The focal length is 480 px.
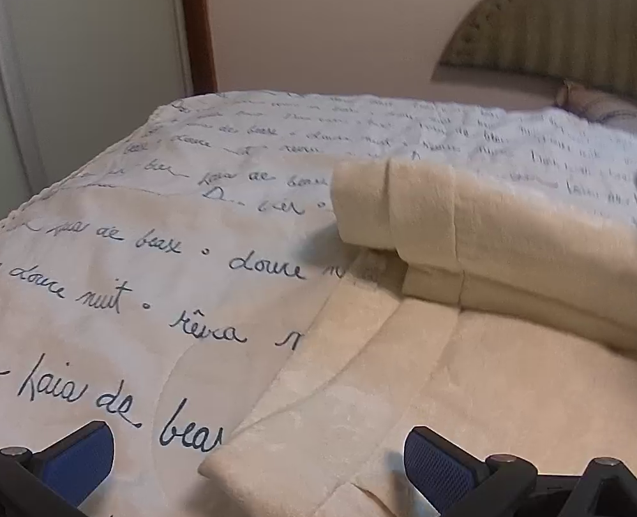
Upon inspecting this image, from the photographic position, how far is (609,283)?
8.15 inches

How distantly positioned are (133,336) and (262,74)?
1411 millimetres

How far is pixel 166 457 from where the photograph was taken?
168mm

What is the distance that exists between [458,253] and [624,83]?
1402mm

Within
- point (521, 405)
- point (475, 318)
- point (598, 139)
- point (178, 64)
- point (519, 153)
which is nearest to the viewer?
point (521, 405)

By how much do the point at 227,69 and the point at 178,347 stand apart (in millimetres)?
1457

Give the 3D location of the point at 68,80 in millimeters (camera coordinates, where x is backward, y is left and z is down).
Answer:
(-867, 517, -399)

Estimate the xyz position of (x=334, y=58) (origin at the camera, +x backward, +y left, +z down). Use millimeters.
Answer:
(-1400, -63, -630)

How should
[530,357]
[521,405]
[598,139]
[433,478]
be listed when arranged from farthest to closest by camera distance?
1. [598,139]
2. [530,357]
3. [521,405]
4. [433,478]

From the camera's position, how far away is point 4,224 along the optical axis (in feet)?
1.183

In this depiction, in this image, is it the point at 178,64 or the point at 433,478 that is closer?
the point at 433,478

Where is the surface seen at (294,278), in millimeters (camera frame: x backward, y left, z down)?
(-274, 14, 11)

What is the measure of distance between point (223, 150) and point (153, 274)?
0.213 meters

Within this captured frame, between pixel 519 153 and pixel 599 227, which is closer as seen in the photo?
pixel 599 227

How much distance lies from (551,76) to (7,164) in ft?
4.593

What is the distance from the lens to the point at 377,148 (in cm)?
47.0

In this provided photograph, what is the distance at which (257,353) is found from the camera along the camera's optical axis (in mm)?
220

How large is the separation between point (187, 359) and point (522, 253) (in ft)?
0.566

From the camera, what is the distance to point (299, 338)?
230mm

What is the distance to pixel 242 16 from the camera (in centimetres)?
139.0

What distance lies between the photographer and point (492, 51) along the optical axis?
1.236 meters

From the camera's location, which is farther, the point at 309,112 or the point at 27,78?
the point at 27,78

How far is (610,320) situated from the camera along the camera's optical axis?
21.5cm
